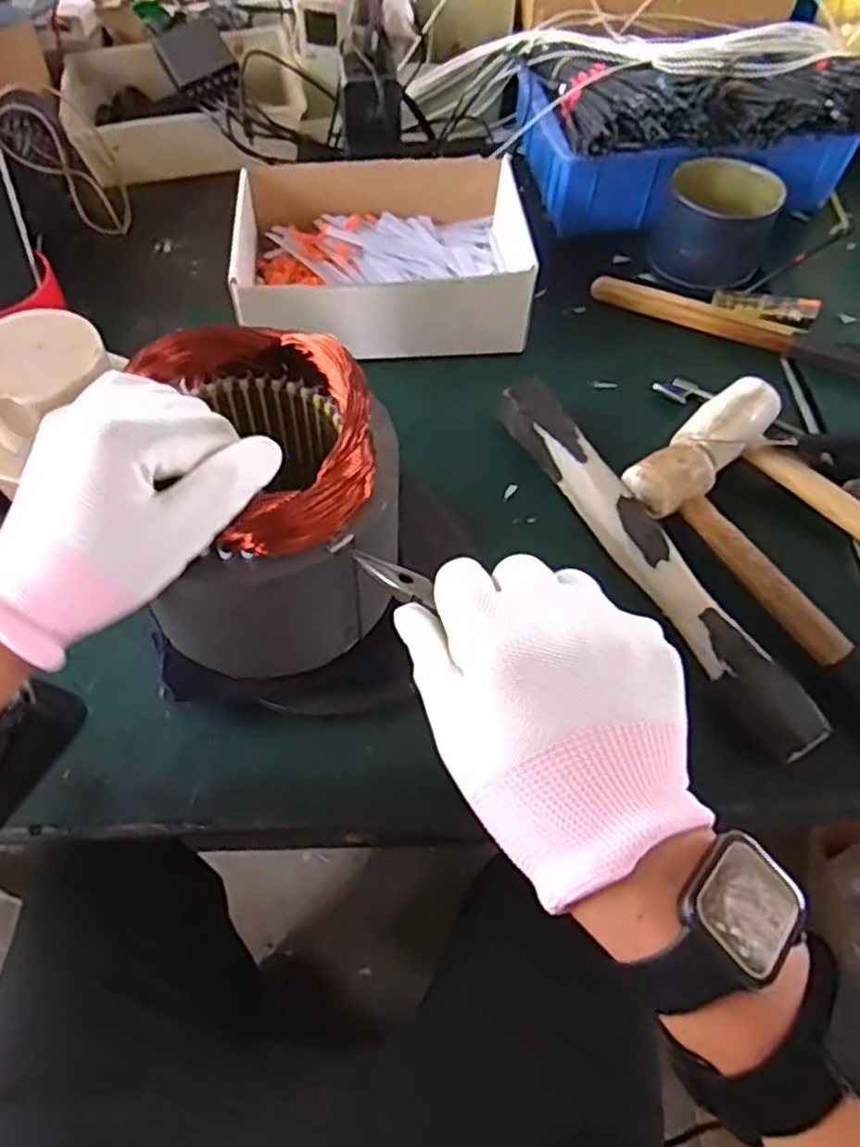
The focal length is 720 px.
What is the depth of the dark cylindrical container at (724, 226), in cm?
65.4
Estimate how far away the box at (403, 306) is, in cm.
63.2
